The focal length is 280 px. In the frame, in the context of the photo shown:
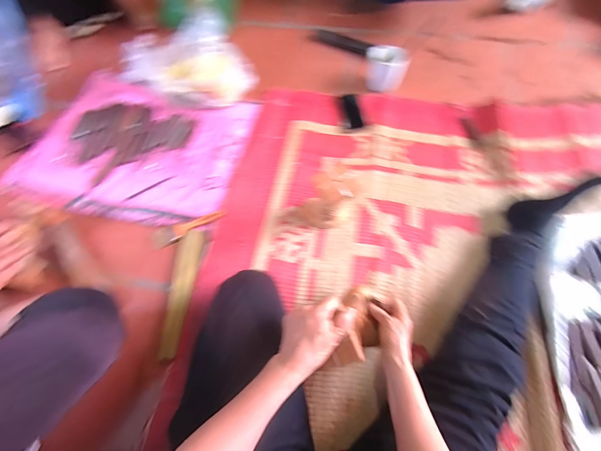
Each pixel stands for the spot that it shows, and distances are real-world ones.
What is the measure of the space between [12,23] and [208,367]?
1066 millimetres

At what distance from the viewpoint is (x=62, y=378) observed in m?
0.40

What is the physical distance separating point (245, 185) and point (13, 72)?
76.7cm

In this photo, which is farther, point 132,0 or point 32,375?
point 132,0

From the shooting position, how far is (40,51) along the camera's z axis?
915 mm

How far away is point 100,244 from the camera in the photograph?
666 mm

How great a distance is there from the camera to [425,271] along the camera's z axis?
24.60 inches

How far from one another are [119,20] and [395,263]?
1318mm

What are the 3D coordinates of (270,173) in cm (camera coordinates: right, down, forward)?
(-7.9, -14.1, 74.2)

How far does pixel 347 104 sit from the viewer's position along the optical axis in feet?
2.74

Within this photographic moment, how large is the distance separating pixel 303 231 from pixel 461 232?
1.229 feet

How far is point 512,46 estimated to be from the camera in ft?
2.90

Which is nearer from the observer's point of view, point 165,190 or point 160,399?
point 160,399

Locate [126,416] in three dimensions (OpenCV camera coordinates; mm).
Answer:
(-331, 364, 527)

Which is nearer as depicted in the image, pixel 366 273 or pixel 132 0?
pixel 366 273

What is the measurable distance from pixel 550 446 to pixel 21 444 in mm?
833

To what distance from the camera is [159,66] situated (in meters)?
0.81

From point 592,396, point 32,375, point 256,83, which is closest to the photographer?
point 32,375

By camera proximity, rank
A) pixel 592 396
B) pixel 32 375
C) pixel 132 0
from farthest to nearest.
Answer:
1. pixel 132 0
2. pixel 592 396
3. pixel 32 375

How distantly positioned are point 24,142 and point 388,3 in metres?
1.29

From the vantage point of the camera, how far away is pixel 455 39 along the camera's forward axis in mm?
934

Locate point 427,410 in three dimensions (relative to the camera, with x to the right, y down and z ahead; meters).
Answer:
(0.183, 0.265, 0.396)

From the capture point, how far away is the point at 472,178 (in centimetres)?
70.9
